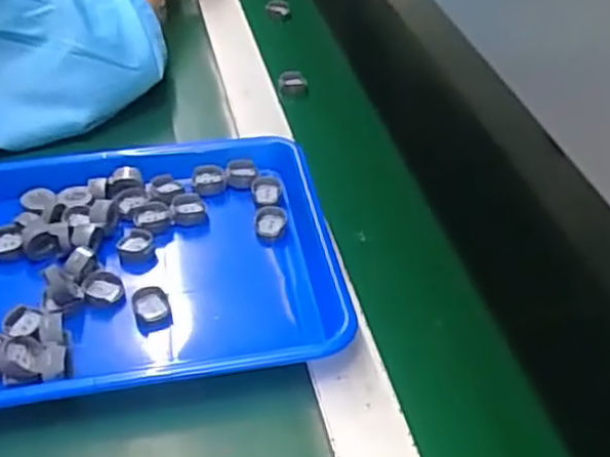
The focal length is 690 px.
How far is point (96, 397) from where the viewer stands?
441 mm

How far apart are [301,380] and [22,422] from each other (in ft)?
0.577

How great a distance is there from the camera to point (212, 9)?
2.836 feet

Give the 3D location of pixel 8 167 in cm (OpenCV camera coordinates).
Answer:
(-24.6, -5.0, 58.8)

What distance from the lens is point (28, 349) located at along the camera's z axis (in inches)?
17.50

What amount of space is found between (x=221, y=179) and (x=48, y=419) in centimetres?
24.5

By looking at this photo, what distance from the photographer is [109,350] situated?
0.499 m

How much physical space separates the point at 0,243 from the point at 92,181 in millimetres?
86

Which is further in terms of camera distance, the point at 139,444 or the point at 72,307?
the point at 72,307

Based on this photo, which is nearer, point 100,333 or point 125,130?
point 100,333

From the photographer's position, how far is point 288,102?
74.6 centimetres

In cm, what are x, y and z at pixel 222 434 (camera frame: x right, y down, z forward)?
(-5.1, 12.8, 42.4)

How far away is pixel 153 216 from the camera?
0.562 meters

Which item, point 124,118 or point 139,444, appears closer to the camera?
point 139,444

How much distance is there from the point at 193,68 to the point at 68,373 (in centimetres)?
46.7

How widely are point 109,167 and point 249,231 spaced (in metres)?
0.139

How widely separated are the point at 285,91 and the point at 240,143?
161 millimetres

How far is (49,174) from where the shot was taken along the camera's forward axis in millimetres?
585

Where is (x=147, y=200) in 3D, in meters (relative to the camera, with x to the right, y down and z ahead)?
(-0.130, -0.022, 0.577)

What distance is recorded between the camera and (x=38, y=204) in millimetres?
572

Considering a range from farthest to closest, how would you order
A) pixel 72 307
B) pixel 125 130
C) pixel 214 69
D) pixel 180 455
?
1. pixel 214 69
2. pixel 125 130
3. pixel 72 307
4. pixel 180 455

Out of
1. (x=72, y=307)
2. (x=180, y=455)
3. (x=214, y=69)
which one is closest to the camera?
(x=180, y=455)

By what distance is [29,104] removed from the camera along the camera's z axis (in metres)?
0.651
